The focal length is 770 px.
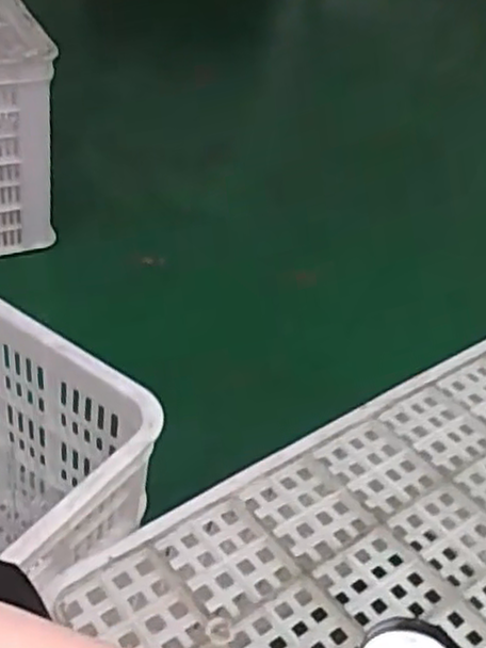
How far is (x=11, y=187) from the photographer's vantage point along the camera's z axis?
1235mm

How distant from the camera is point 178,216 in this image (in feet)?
4.978

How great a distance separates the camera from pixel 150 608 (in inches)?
20.34

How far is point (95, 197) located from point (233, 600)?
1.115 m

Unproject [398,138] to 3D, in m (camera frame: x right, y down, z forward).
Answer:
(0.341, -0.413, 1.797)

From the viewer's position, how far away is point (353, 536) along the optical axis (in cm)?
58.8

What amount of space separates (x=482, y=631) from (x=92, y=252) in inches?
37.67

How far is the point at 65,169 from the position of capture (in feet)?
4.605

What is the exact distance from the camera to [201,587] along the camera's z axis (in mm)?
534

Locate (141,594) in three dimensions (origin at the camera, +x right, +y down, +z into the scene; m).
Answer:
(-0.071, 0.188, 0.524)

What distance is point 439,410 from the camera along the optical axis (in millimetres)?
707

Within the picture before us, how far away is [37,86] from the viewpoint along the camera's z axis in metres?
1.137

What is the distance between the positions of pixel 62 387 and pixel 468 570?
0.408m

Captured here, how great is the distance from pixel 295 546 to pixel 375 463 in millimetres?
115

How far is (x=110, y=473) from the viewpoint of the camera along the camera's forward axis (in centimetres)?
62.9

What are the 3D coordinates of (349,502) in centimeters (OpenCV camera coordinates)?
(8.2, 14.0, 60.9)

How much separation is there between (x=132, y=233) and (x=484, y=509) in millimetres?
1031

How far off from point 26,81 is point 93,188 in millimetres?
391
